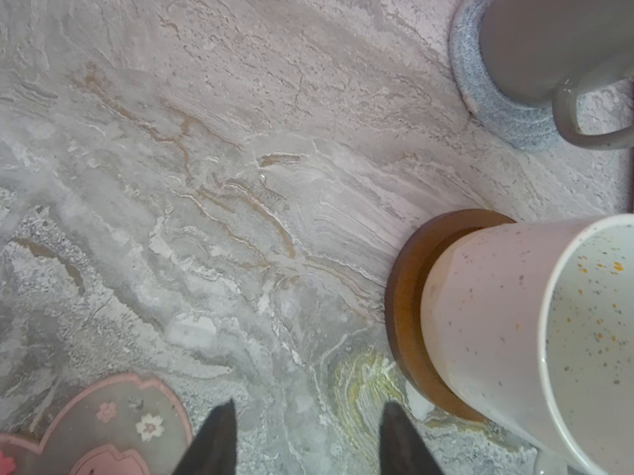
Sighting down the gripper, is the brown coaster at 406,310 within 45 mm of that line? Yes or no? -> No
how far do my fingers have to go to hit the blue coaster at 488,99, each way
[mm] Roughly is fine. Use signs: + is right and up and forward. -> (117, 10, 200)
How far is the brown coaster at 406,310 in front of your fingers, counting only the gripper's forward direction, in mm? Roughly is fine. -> 115
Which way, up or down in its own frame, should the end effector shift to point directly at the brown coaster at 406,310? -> down
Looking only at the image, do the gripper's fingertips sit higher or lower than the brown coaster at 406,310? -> Lower
